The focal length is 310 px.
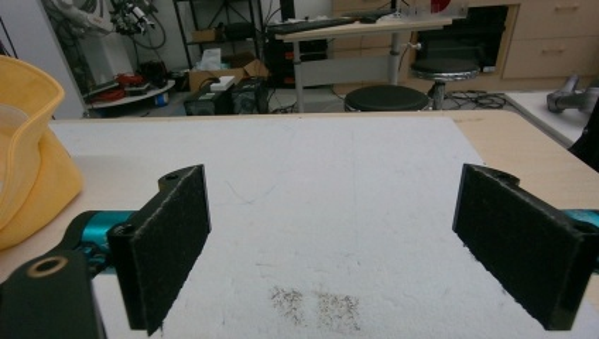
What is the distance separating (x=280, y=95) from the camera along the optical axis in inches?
110.11

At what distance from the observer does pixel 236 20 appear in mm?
3118

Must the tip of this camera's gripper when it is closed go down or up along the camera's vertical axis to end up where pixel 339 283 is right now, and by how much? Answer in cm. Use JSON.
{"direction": "down", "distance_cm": 6.2}

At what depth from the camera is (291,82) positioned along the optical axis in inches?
114.92

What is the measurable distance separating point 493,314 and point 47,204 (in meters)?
0.322

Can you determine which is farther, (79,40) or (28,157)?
(79,40)

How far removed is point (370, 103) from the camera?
1.124m

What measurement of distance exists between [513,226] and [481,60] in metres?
2.834

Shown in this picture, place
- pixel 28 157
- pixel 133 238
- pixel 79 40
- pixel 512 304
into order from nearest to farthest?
pixel 133 238, pixel 512 304, pixel 28 157, pixel 79 40

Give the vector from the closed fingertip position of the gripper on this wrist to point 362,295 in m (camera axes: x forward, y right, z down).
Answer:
(0.063, 0.027, 0.066)

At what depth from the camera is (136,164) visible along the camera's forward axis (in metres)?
0.342

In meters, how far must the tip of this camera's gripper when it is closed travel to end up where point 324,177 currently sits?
0.178

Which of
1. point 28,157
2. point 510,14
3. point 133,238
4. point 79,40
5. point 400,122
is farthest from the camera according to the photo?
point 79,40

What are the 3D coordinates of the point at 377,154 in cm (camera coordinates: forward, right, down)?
(32.1, 8.2, -1.5)

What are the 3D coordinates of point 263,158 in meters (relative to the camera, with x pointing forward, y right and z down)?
(0.331, -0.039, -0.011)

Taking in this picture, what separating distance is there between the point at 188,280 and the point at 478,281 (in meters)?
0.175

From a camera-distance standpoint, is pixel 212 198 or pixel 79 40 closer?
pixel 212 198

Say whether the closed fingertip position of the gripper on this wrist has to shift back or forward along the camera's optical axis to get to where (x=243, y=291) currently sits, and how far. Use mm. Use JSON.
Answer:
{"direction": "forward", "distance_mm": 71}

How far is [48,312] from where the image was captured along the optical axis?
46mm

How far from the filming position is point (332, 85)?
9.002 feet

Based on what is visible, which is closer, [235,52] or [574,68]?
[574,68]

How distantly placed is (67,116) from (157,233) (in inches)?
105.44

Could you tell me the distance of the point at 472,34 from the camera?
231.5 cm

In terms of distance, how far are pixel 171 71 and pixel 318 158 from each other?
3379mm

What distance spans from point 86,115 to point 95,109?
0.933 feet

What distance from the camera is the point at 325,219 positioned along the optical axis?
23.6cm

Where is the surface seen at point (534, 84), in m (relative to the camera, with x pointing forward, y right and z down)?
(2.357, 1.819, -0.658)
